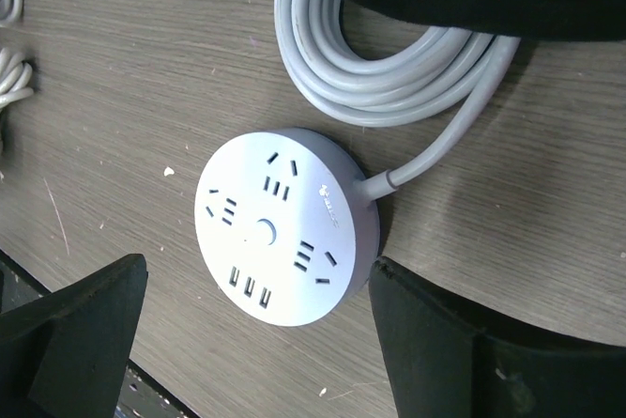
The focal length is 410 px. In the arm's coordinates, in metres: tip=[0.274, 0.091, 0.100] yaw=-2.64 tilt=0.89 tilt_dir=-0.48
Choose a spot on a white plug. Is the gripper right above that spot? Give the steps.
White plug: pixel (288, 225)
Going straight down, the gripper lands at: (324, 233)
Offset right in the image ≈ -0.021 m
Offset up in the image ≈ 0.001 m
Image right, in the arm's axes = (cos(yaw), sin(yaw)) = (cos(-2.64), sin(-2.64)) = (-0.877, -0.481)
Image up, in the arm's axes = (-sin(yaw), cos(yaw)) = (0.481, -0.877)
Move = offset right × image right + offset up × image up = -0.021 × (-0.877, -0.481) + 0.001 × (0.481, -0.877) = (0.019, 0.009) m
New position = tip + move = (0.274, 0.091) + (0.019, 0.009) = (0.293, 0.100) m
Distance to move = √(0.019² + 0.009²) = 0.021 m
Lined up (within 0.02 m)? 0.021 ≥ 0.02, so no
